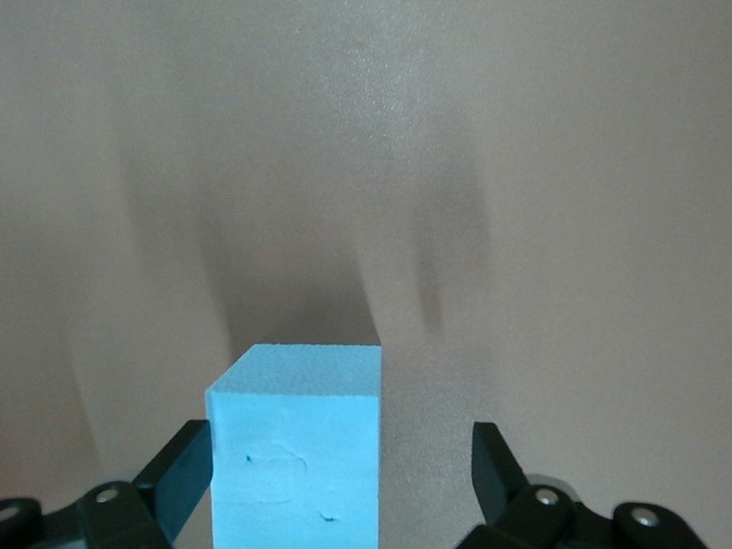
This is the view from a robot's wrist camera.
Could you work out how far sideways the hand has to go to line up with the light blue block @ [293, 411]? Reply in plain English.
Roughly 1.5 cm to the left.
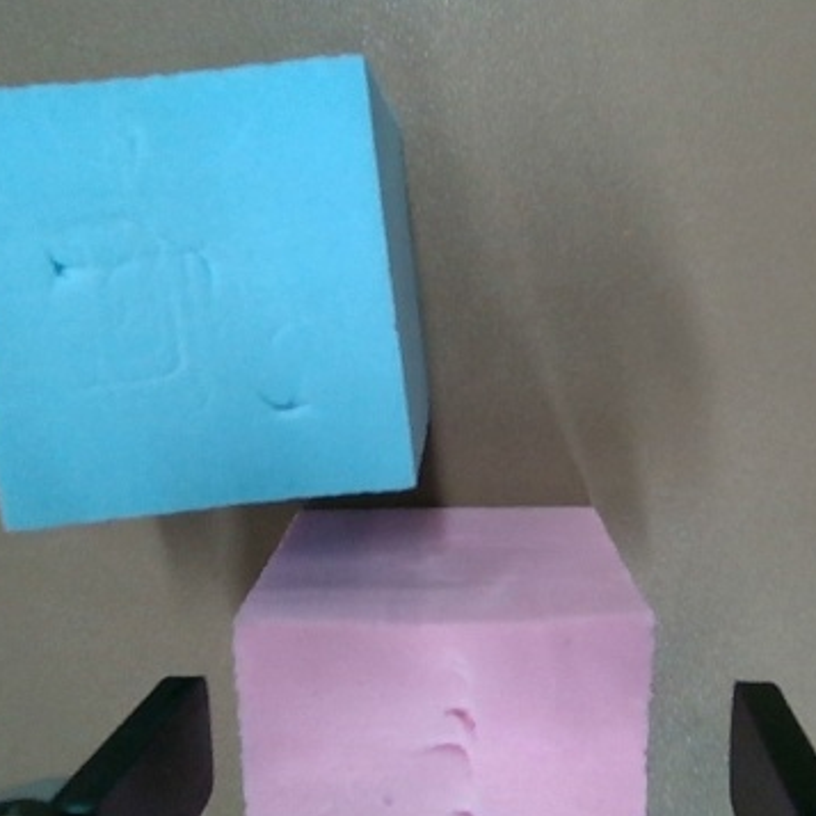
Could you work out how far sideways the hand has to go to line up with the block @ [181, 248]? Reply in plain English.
Roughly 3.7 cm to the left.
